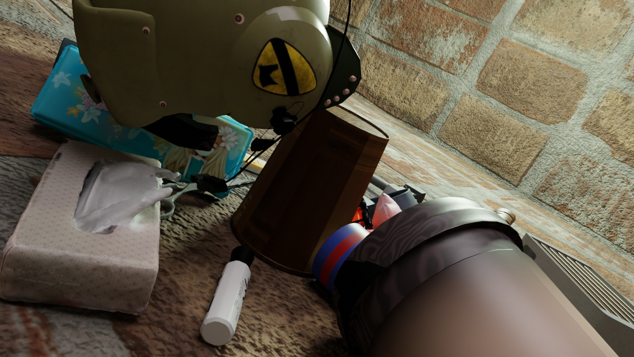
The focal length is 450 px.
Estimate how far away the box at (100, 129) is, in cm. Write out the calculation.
Endpoints: (46, 79), (239, 168)
Actual size ~ 25.9 cm
Size in the image = sqrt((239 - 46)**2 + (168 - 79)**2) = 213 px
Distance = focal length * actual size / size in the image = 450 * 25.9 / 213 = 54.7 cm
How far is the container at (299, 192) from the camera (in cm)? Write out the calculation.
Endpoints: (357, 113), (263, 261)
Actual size ~ 19.8 cm
Size in the image = sqrt((357 - 263)**2 + (261 - 113)**2) = 175 px
Distance = focal length * actual size / size in the image = 450 * 19.8 / 175 = 50.9 cm
